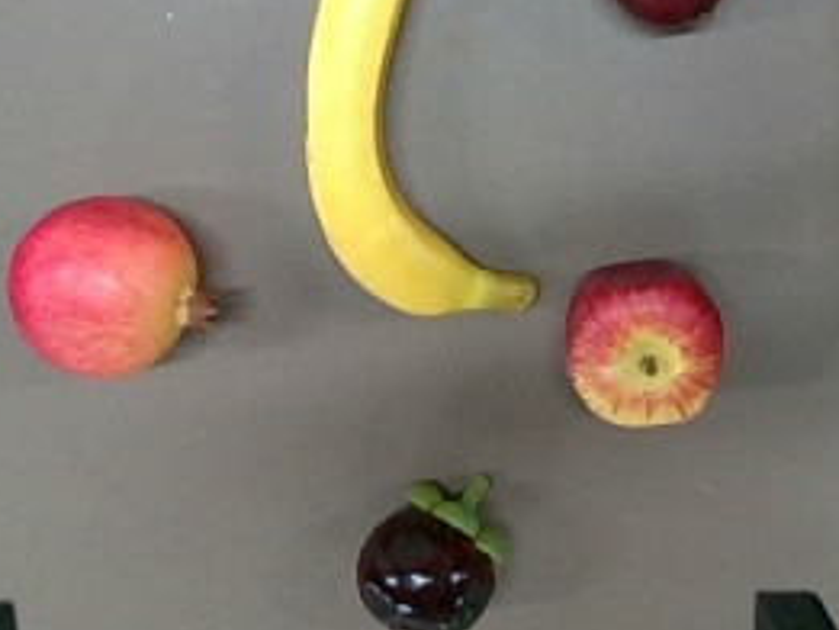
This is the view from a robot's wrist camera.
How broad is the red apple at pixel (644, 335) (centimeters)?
about 6.3 cm
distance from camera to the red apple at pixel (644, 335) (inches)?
about 19.9 in
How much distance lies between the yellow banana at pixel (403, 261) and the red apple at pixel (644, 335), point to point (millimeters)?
about 107 mm
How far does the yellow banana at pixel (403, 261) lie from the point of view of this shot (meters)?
about 0.534 m
